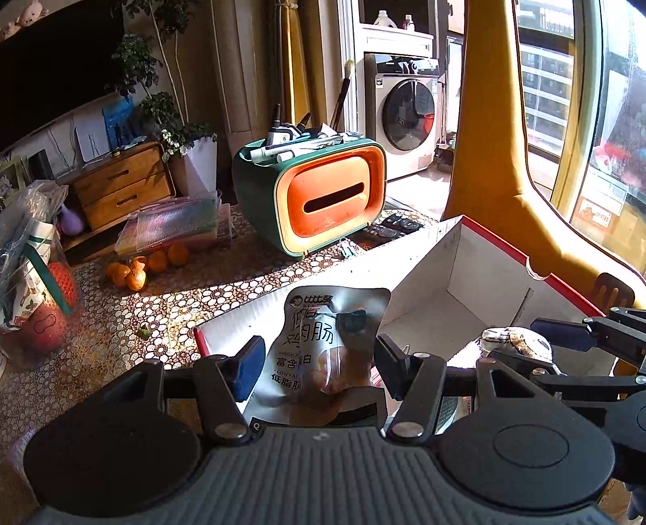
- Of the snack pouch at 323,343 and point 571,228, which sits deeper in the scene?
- point 571,228
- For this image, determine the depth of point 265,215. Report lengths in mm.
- 380 mm
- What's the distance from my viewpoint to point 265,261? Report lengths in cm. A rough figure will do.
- 44 cm
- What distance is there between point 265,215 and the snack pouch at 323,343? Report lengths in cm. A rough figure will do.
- 27 cm
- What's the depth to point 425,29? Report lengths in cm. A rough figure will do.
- 147 cm
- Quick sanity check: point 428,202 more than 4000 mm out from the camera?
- no
